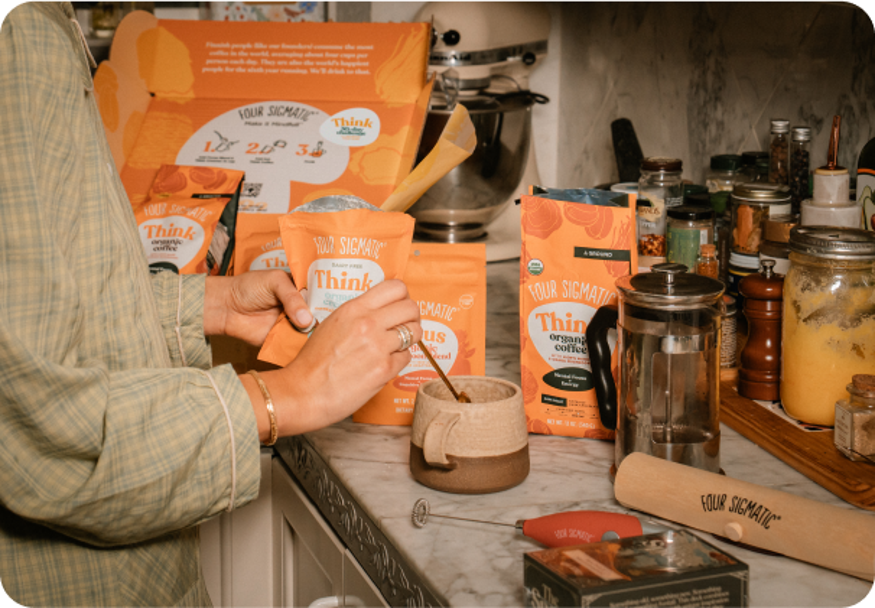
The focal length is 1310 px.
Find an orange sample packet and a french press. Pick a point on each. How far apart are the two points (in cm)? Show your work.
Orange sample packet: at (569, 302), depth ≈ 128.0 cm
French press: at (662, 366), depth ≈ 121.1 cm
Gap across the image ≈ 9.8 cm
Depth gap = 128.0 - 121.1 = 6.9 cm
Total distance = √(gap across the image² + depth gap²) = √(9.8² + 6.9²) = 12.0 cm
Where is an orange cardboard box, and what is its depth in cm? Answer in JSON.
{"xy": [267, 104], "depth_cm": 163.6}
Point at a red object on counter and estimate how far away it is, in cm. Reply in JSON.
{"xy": [579, 527], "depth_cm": 106.8}
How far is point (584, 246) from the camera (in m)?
1.261
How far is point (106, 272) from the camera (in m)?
1.047
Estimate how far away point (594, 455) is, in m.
1.270
